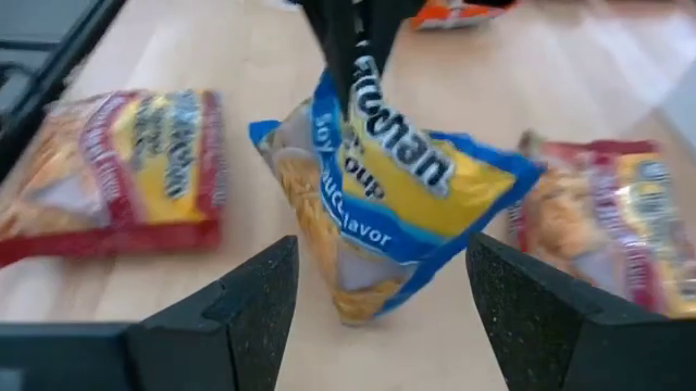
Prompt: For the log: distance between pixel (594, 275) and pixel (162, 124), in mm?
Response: I get 271 mm.

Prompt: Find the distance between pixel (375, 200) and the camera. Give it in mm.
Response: I'd estimate 137 mm.

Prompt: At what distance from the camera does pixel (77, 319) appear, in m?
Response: About 0.180 m.

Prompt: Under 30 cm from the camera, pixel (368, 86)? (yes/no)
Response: Yes

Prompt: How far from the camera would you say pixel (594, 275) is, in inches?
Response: Roughly 7.5 in from the viewpoint.

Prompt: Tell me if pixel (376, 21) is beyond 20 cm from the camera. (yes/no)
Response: No

